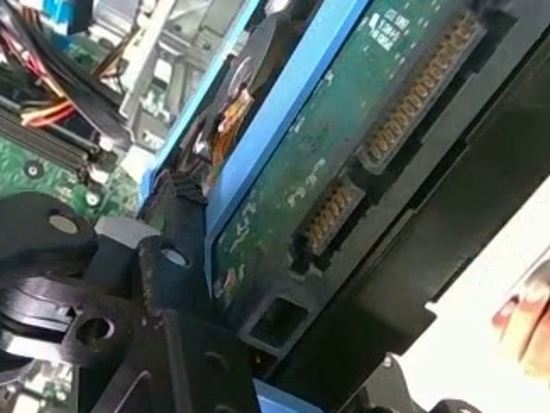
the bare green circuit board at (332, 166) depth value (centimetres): 11
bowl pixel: Not visible.
